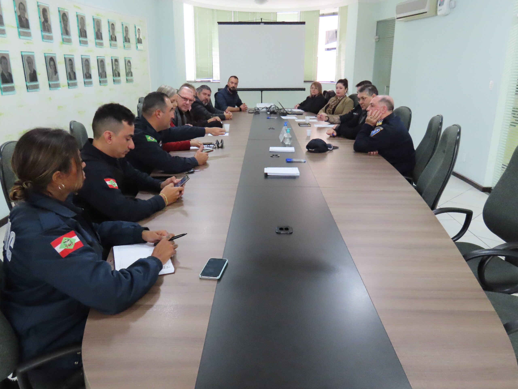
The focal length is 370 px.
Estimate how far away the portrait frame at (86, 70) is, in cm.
457.0
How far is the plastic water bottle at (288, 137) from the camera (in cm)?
336.9
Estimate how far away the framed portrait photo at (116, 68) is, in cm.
541.4
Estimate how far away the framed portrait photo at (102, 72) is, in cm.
498.4
